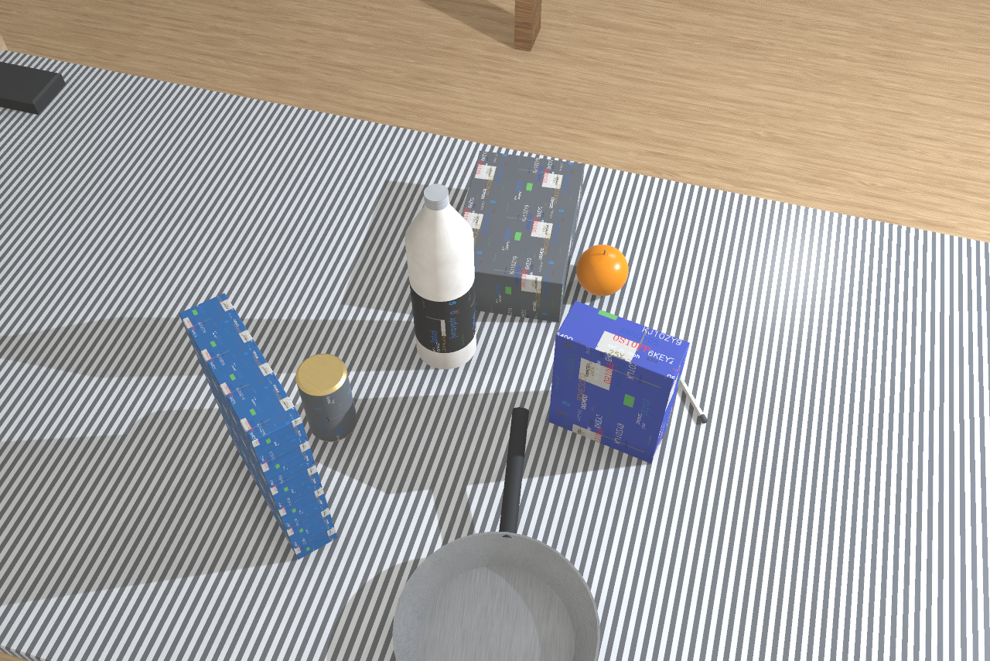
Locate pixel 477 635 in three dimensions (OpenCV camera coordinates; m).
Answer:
(-0.021, 0.363, 1.140)

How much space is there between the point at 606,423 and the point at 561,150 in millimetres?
1432

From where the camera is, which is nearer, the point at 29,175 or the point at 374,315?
the point at 374,315

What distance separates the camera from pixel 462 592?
3.844 ft

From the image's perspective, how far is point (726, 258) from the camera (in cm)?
150.7

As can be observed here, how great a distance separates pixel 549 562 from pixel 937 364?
65.7 cm

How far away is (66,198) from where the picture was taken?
1.589m

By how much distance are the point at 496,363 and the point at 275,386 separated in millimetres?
441

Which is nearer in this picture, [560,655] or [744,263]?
[560,655]

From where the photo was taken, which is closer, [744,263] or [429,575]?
[429,575]

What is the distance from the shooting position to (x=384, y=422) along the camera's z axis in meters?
1.324

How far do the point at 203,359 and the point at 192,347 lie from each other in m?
0.359

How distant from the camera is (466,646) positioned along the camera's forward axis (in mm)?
1131

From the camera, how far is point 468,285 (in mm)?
1259

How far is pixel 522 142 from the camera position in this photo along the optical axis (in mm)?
2577

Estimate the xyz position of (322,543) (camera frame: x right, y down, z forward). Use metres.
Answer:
(-0.218, 0.269, 1.207)

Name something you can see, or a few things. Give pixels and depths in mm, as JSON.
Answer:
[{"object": "pencil", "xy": [693, 401], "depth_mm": 1336}]

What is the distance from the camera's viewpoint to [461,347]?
1.347 meters
